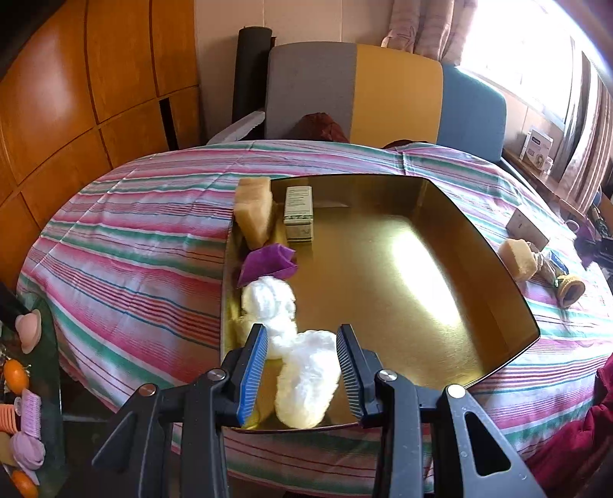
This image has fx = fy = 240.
Q1. What distance is the spot at (178, 354) from the camera at? Answer in inches.
A1. 7.4

Q2. How far is the spot at (275, 348) located from the spot at (358, 400)? Answer in inches.
A2. 4.4

Q3. Need depth of the spot at (358, 400) from the camera. Answer in inches.
A3. 2.8

Q4. If I'm looking through this camera, how far away is the spot at (275, 348)? Answer in inches.
A4. 6.8

Q5. The spot at (430, 313) or the spot at (241, 449): which one is farther away from the camera?
A5. spot at (430, 313)

Q6. What depth does the camera see the spot at (283, 291) at? Answer in inches.
A6. 7.7

